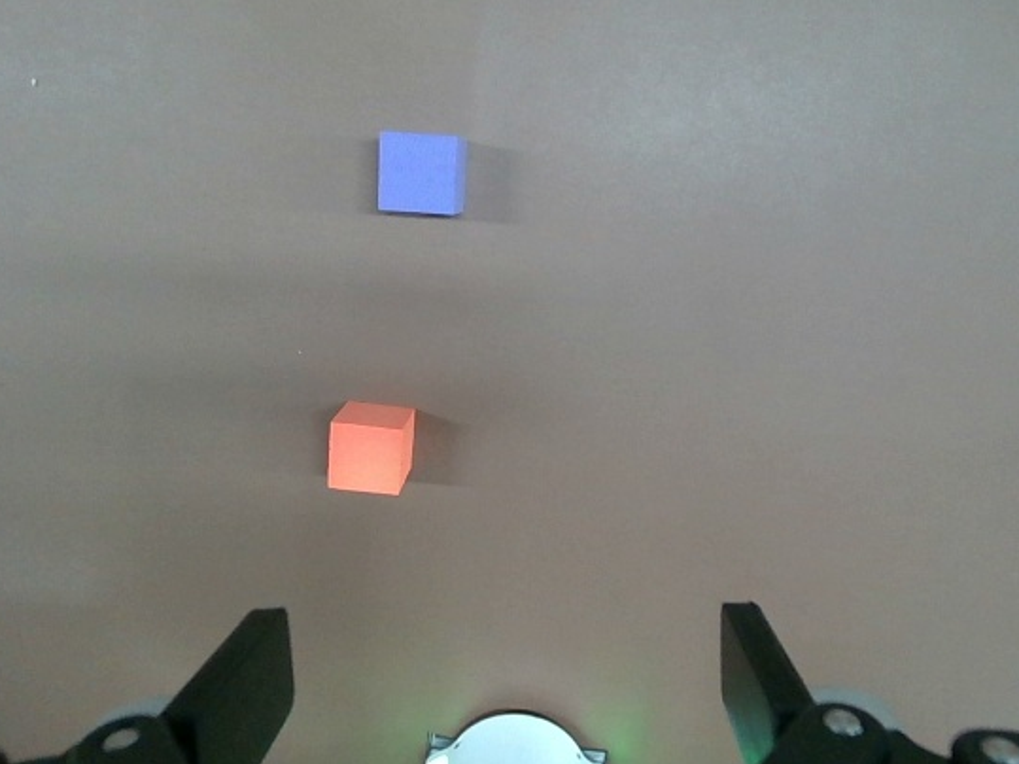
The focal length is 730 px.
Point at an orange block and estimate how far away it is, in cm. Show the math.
Pixel: (371, 449)
Edges: (367, 491), (375, 403)
Apparent size = sqrt((375 - 367)^2 + (491 - 403)^2) = 88 px
Actual size: about 7.9 cm
Depth = focal length * actual size / apparent size = 730 * 7.9 / 88 = 65.5 cm
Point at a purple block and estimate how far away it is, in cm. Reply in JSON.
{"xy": [420, 173], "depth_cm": 56.6}
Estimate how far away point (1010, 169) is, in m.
0.609
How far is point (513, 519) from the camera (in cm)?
69.7
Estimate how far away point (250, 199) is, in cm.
63.1
